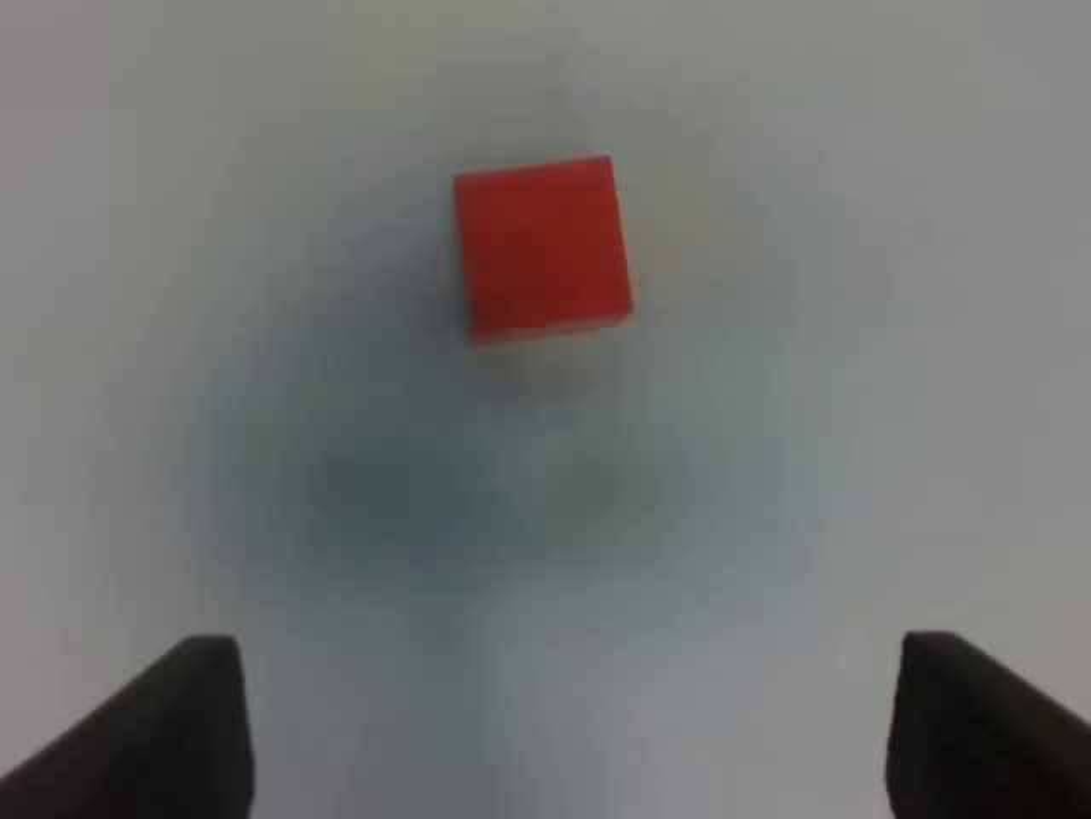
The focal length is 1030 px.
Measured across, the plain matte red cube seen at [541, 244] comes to 0.04 metres.
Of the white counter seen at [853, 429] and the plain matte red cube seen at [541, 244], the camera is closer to the plain matte red cube.
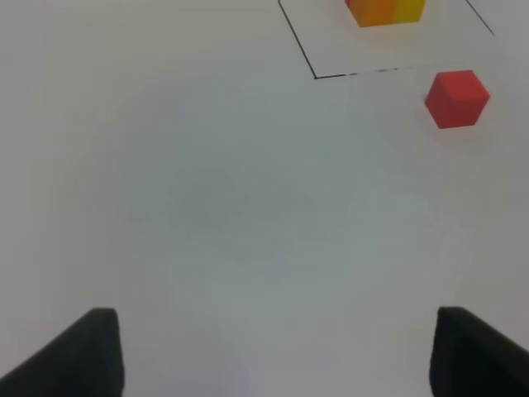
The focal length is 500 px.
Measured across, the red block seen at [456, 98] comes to 0.06 metres.
